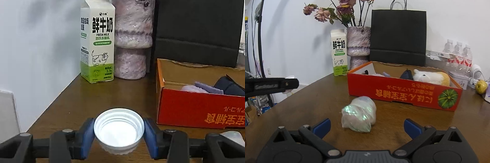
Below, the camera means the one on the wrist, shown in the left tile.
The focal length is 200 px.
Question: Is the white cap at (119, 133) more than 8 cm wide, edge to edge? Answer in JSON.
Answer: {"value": false}

